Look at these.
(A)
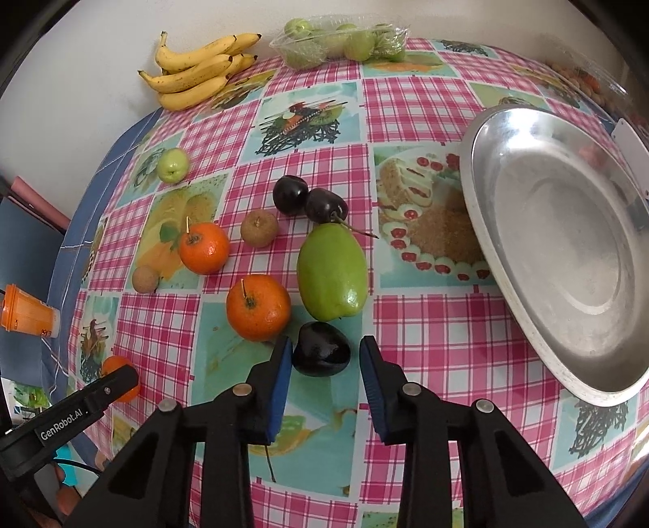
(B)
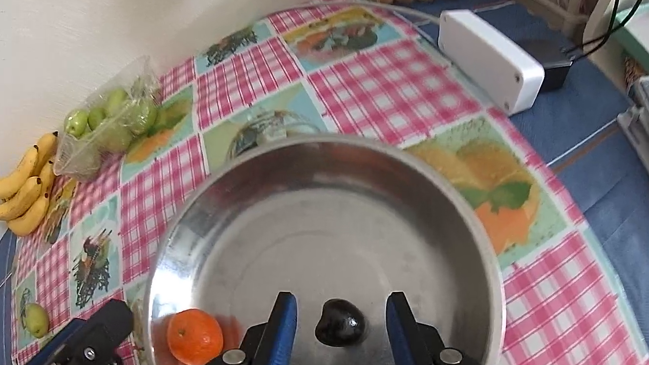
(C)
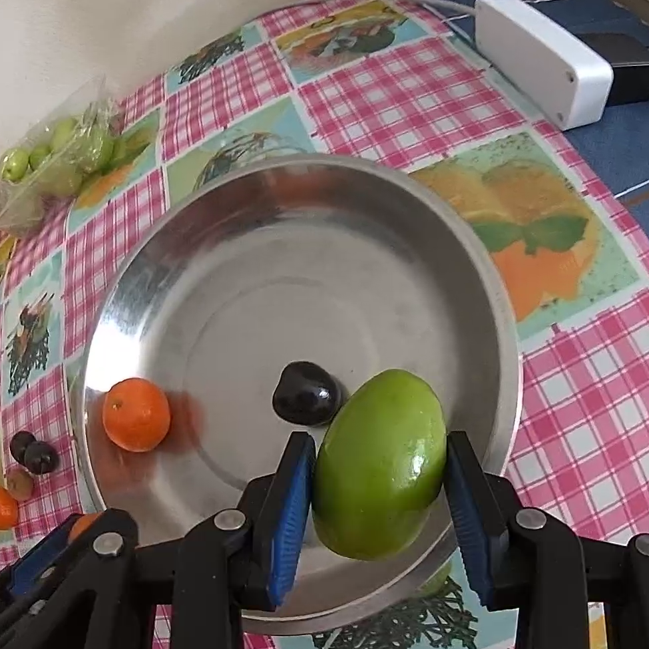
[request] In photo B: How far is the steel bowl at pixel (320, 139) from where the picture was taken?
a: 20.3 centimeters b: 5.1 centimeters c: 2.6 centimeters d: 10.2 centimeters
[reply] a
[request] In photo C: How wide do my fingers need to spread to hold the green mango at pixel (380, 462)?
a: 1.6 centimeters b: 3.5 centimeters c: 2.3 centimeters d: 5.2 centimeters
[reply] b
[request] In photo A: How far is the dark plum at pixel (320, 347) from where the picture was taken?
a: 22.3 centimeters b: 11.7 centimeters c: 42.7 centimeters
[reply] b
